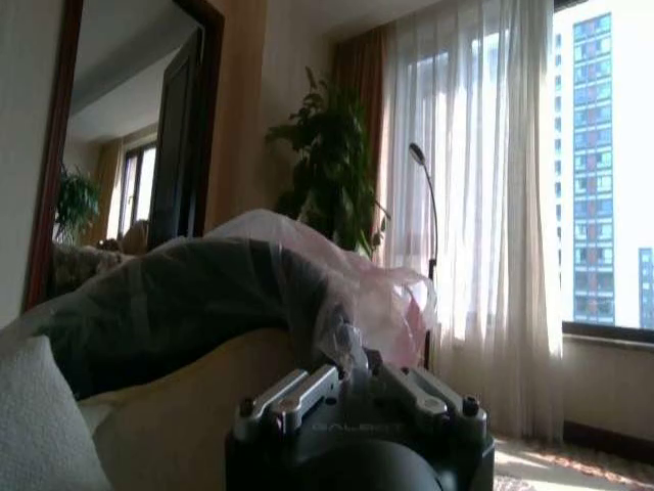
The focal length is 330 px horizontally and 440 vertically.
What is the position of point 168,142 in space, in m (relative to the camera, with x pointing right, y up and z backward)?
(-1.323, 0.668, -2.688)

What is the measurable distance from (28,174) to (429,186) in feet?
7.547

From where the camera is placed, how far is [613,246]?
206.0cm

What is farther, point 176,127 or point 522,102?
point 176,127

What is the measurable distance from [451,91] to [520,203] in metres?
0.862

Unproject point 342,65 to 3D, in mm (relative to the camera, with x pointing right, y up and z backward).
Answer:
(113, 1271, -3012)

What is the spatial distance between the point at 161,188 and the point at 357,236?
1.666 meters

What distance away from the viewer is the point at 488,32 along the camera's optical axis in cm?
244.6

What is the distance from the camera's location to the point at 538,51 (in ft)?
7.258

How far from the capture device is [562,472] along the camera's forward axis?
5.131 ft

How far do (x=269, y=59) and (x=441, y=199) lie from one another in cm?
148.6

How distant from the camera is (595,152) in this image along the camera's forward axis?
85.20 inches

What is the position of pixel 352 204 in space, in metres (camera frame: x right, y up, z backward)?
(0.137, 0.227, -2.099)

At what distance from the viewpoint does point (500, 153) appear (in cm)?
228.9

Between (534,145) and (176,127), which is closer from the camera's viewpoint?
(534,145)

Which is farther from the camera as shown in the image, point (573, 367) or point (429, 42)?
point (429, 42)

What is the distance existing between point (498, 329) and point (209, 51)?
2515 millimetres

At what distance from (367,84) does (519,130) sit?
1.247 m

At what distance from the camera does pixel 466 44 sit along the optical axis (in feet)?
8.326

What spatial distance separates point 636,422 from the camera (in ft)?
5.909

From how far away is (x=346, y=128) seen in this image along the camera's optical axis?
2.055 m
